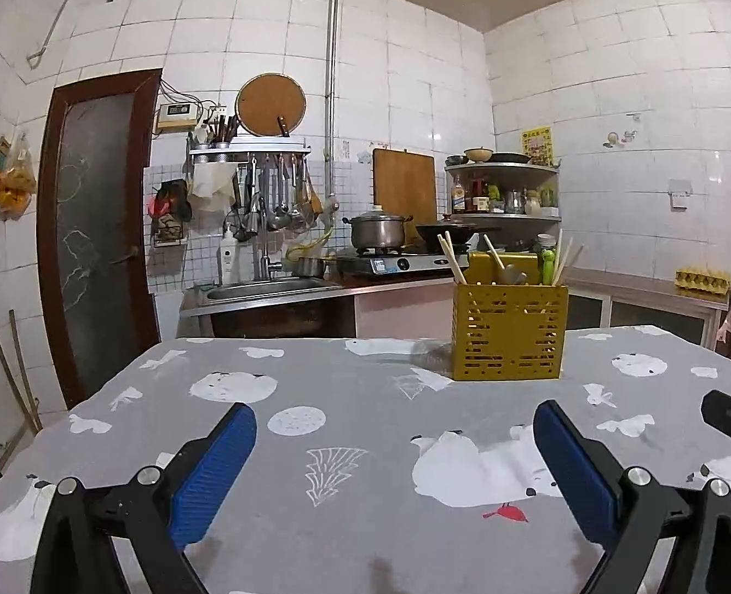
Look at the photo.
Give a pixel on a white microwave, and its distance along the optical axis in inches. I can't answer that: there isn't a white microwave in the photo.
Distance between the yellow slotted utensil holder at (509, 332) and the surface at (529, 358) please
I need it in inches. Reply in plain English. Straight line: 1.9 in.
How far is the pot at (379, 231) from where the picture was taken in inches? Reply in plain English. Maybe 57.5 in.
